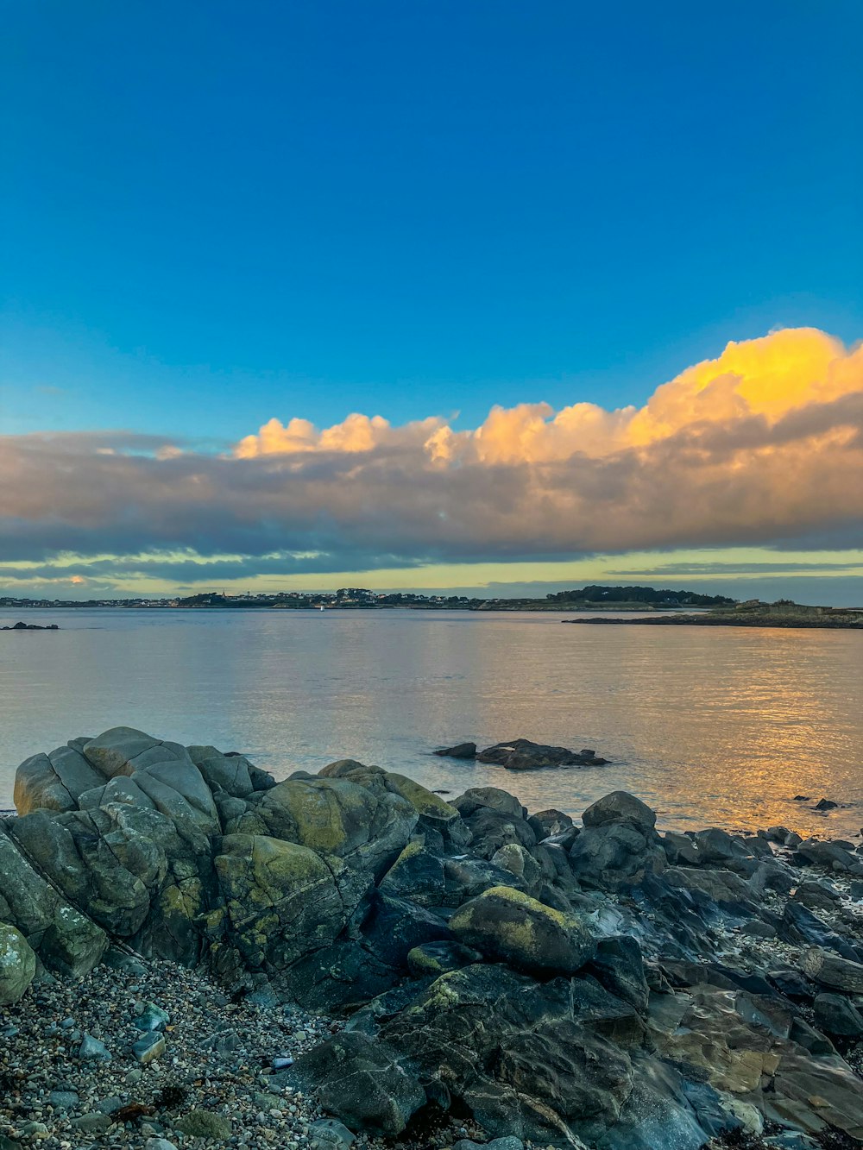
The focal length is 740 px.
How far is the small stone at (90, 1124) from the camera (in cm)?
678.5
